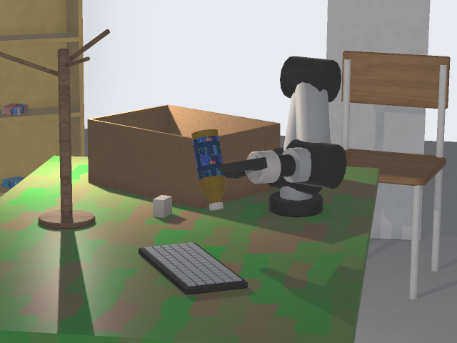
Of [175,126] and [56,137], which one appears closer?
[175,126]

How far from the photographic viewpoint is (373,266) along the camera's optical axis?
17.486 ft

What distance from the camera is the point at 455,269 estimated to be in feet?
17.39

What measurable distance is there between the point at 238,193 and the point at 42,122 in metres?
2.17

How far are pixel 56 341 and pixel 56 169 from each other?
4.335 feet

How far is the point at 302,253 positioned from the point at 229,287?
30.6cm

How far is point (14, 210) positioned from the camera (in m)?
3.21

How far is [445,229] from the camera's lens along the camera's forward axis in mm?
5886

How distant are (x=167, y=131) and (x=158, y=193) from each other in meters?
0.39

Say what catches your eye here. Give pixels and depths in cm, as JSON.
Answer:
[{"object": "bottle", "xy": [209, 166], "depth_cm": 289.1}, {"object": "keyboard", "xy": [192, 269], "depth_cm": 269.9}]

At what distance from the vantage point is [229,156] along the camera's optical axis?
329.1 centimetres

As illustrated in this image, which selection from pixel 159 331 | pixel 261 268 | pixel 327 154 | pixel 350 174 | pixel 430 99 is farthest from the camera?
pixel 430 99

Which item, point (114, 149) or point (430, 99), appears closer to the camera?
point (114, 149)

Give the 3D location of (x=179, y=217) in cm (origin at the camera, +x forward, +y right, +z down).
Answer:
(316.0, -11.6, 10.9)

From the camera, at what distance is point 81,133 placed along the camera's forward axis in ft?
17.27

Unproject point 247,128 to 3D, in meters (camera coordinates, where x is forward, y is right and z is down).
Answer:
(3.492, 0.049, -0.111)

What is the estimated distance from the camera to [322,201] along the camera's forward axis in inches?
126.12

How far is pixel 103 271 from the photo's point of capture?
273.3 centimetres
